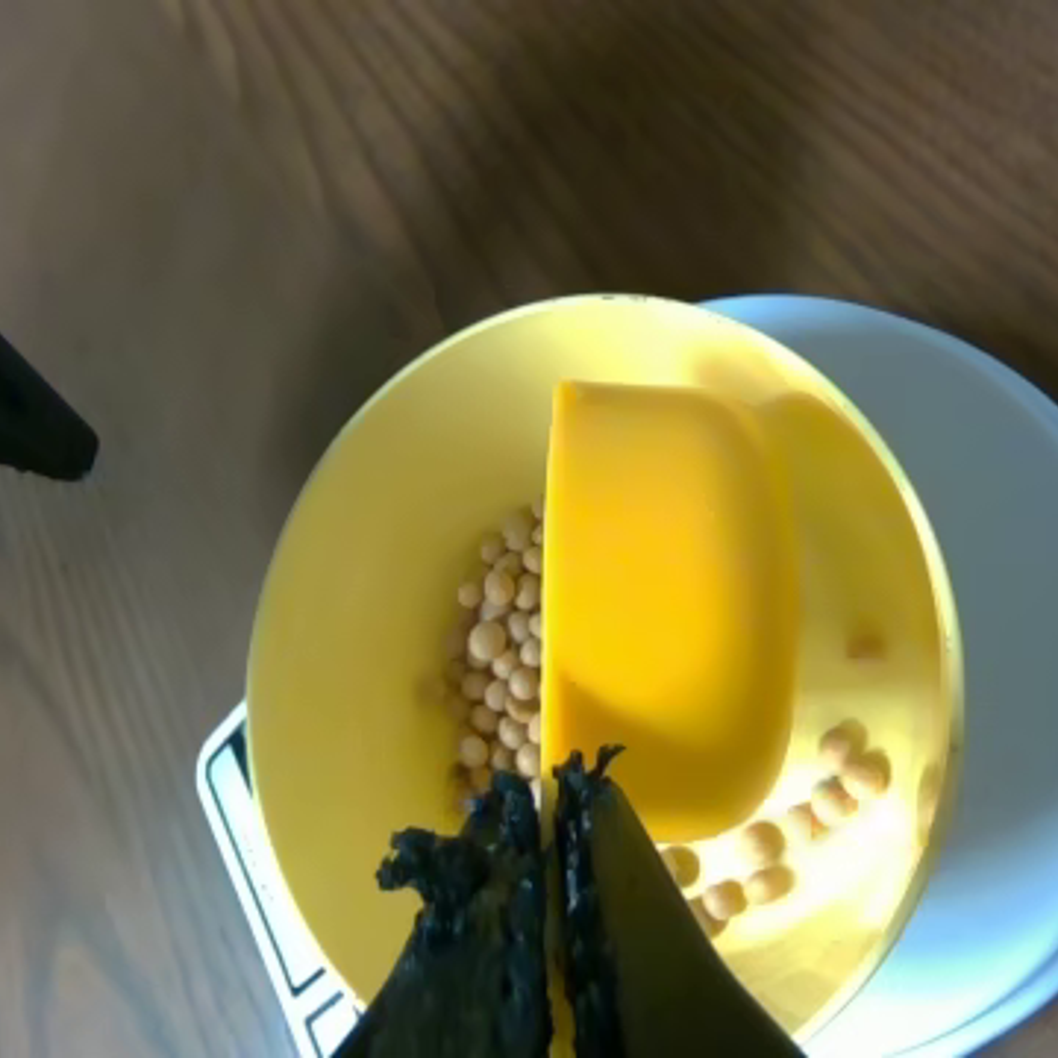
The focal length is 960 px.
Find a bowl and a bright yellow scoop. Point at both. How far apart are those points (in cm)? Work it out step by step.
Bowl: at (433, 465), depth ≈ 17.8 cm
Bright yellow scoop: at (668, 548), depth ≈ 11.6 cm
Difference across the image ≈ 3.7 cm
Depth difference = 17.8 − 11.6 = 6.2 cm
Straight-line distance = √(difference across the image² + depth difference²) = √(3.7² + 6.2²) = 7.2 cm
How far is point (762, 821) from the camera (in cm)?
15.6
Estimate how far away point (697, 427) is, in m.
0.123
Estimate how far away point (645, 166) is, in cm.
25.2
